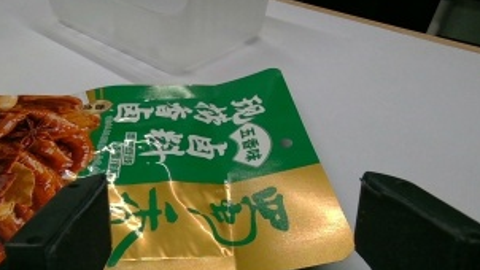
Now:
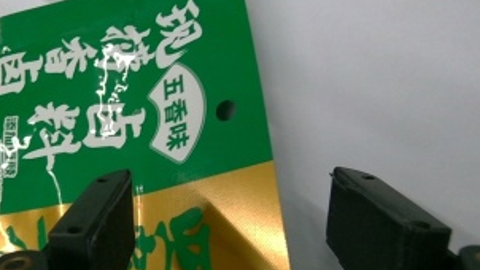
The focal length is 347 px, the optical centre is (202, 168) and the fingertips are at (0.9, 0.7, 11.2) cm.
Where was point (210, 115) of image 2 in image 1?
[275, 145]
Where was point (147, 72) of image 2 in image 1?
[226, 125]
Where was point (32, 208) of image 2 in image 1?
[145, 182]
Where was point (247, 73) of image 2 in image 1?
[297, 128]
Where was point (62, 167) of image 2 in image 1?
[172, 162]
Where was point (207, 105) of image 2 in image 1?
[272, 141]
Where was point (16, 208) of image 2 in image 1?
[131, 182]
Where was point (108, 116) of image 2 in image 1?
[201, 142]
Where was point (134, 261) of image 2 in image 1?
[225, 218]
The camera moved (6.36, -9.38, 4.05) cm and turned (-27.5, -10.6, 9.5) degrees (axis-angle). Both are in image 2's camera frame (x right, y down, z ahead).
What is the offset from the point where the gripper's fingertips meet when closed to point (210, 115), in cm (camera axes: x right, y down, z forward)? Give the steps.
Match in image 1: (275, 145)
Lens distortion: small
With the camera's turn undone = (275, 145) rotated by (27.5, 10.6, -9.5) degrees = (345, -73)
Disparity in y = -73 - 115 = -188 px
Pixels from centre = -73 - 168 = -241 px
Depth = (focal length * move down - pixels from centre * move ahead) / disparity = (347 * (-9.38) - (-241) * 4.05) / (-188) = (-3254.86 - (-976.05)) / (-188) = -2278.81 / (-188) = 12.1 cm
Right of the camera = (x - centre x) * depth / focal length = (210 - 202) * 12.1 / 347 = 0.3 cm
Down from the camera = (y - centre y) * depth / focal length = (115 - 168) * 12.1 / 347 = -1.8 cm
From the fingertips = (right, down, depth) - fingertips = (0.3, -1.8, 12.1) - (0.9, 0.7, 11.2) = (-0.6, -2.5, 0.9) cm
Would the fingertips close on that exact spot? no
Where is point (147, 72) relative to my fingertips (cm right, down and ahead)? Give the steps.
Match in image 1: (226, 125)
Lens distortion: small
With the camera's turn undone = (226, 125) rotated by (27.5, 10.6, -9.5) degrees = (280, -87)
Disparity in y = -87 - 72 = -159 px
Pixels from centre = -87 - 168 = -255 px
Depth = (focal length * move down - pixels from centre * move ahead) / disparity = (347 * (-9.38) - (-255) * 4.05) / (-159) = (-3254.86 - (-1032.75)) / (-159) = -2222.11 / (-159) = 14.0 cm
Right of the camera = (x - centre x) * depth / focal length = (147 - 202) * 14.0 / 347 = -2.2 cm
Down from the camera = (y - centre y) * depth / focal length = (72 - 168) * 14.0 / 347 = -3.9 cm
From the fingertips = (right, down, depth) - fingertips = (-2.2, -3.9, 14.0) - (0.9, 0.7, 11.2) = (-3.1, -4.6, 2.8) cm
Would the fingertips close on that exact spot? no
